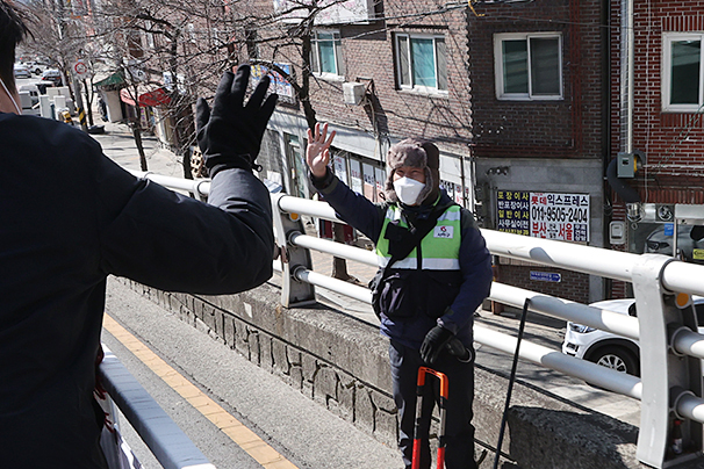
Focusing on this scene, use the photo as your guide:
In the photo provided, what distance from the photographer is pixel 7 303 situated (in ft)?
4.52

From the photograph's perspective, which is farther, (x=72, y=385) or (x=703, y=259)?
(x=703, y=259)

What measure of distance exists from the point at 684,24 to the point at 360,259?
16014 mm

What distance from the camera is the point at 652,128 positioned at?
19.9 metres

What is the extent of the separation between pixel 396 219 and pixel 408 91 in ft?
62.8

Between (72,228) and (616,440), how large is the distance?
106 inches

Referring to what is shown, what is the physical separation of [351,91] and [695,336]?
21761mm

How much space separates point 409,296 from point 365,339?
92cm

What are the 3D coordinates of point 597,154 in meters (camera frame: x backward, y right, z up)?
(-20.67, 5.41, 1.75)

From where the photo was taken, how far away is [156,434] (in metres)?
1.93

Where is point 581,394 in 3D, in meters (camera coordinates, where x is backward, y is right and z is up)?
(-13.05, 3.22, -2.25)

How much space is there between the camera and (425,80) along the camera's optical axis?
74.5ft

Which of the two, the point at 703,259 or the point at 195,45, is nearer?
the point at 703,259

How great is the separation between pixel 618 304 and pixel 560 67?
7.36 metres

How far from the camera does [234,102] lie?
190cm

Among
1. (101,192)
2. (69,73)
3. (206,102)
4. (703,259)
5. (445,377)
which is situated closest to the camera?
(101,192)

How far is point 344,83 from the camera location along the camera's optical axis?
2569 centimetres

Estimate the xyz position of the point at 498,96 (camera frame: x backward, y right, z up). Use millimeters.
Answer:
(-21052, 3300, 3096)

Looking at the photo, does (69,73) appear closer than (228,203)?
No

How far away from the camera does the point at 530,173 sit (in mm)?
21284

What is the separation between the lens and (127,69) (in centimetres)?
2565

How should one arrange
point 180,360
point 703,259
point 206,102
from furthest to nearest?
point 703,259
point 180,360
point 206,102

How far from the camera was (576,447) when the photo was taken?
11.8 feet
